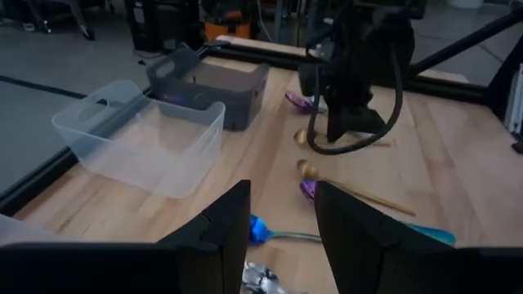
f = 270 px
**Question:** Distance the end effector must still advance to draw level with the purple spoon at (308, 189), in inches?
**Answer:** About 8.3 in.

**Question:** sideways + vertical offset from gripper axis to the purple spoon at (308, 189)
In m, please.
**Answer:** Right 0.048 m / down 0.111 m.

